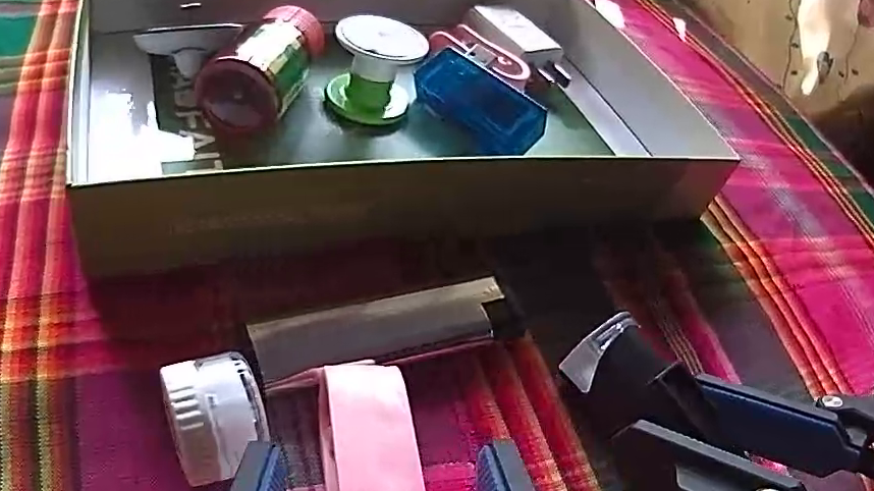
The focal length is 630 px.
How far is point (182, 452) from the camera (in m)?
0.12
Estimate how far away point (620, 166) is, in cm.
19.7
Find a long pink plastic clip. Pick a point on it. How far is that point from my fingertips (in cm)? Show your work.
Where the fingertips would meet: pixel (374, 459), depth ≈ 13.1 cm
Long pink plastic clip: pixel (369, 442), depth ≈ 12.9 cm
Forward = object depth − fingertip depth = 12.9 − 13.1 = -0.2 cm
Right of the fingertips ≈ -0.1 cm
Down from the fingertips ≈ -0.4 cm
Distance = √(forward² + right² + down²) = √((-0.2)² + (-0.1)² + (-0.4)²) = 0.5 cm
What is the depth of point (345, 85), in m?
0.24
